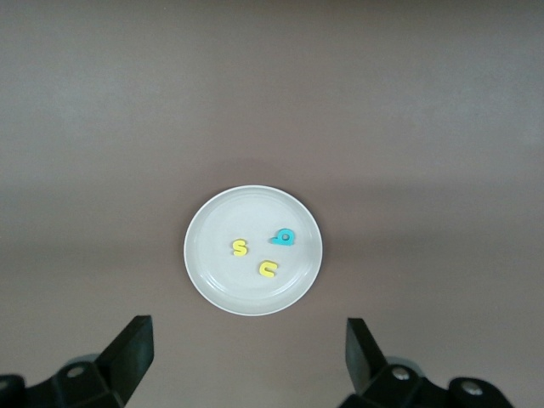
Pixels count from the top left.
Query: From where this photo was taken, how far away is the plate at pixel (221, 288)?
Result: 49.8 cm
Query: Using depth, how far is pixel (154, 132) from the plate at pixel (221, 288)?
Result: 24.7 cm
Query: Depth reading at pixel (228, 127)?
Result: 45.7 cm
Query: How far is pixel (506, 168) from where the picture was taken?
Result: 48.8 cm
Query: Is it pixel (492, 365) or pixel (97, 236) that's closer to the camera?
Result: pixel (97, 236)
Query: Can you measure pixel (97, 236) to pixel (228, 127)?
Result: 25.2 cm
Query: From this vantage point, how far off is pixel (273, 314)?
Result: 52.1 cm
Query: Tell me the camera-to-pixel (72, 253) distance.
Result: 48.5 cm
